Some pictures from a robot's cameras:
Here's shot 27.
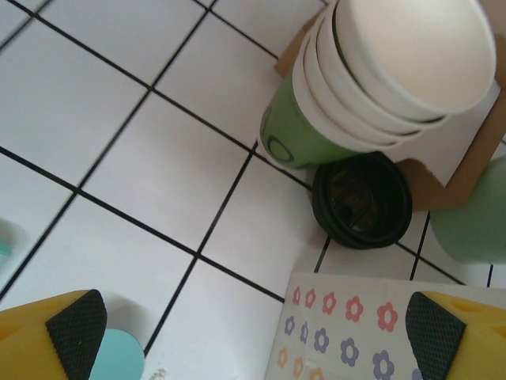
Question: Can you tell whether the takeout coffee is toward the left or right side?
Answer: Right.

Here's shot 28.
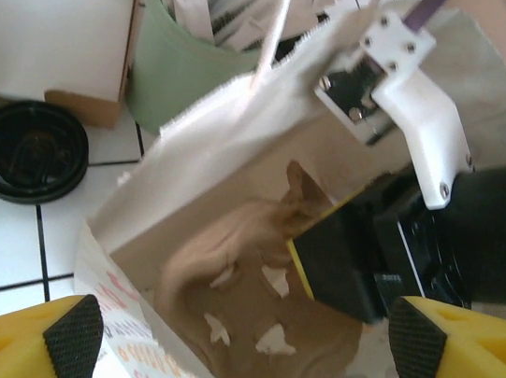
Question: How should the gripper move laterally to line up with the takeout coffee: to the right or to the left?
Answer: Left.

